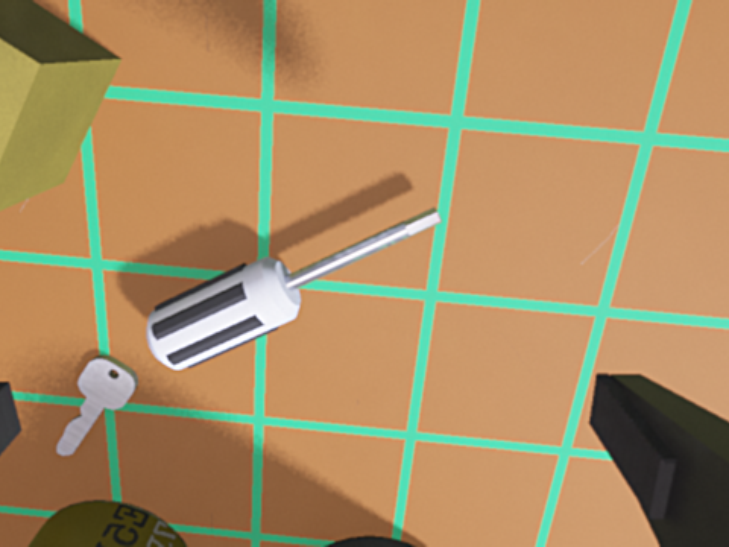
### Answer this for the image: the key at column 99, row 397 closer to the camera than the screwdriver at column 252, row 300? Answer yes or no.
no

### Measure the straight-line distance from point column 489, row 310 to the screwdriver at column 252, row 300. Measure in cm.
approximately 7.8 centimeters

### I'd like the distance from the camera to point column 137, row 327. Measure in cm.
approximately 20.1 centimeters

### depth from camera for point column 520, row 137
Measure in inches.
approximately 6.9 inches

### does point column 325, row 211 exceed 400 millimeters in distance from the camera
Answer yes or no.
no

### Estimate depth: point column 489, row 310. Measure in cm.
approximately 19.5 centimeters

